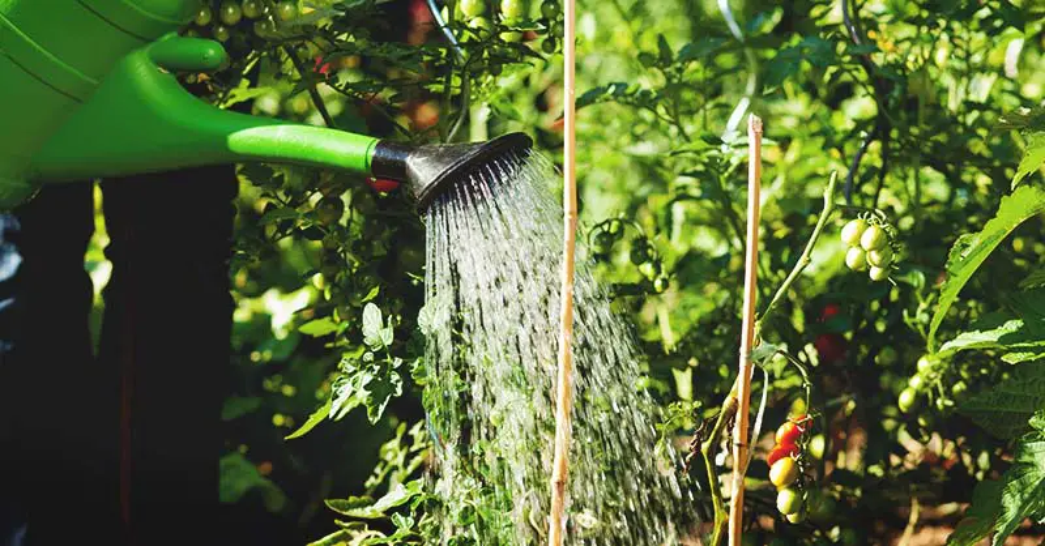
Operator: Find the depth of the watering can handle.
Robot: Around 5.1 feet.
Operator: Give me the width of the green plastic nozzle, please.
Robot: Around 0.3 feet.
Operator: What depth does the camera see the black sprinkler head at?
Robot: Around 4.8 feet.
Operator: Please estimate the real-world length of the black sprinkler head, taking its longest visible dimension.
Robot: Around 0.4 feet.
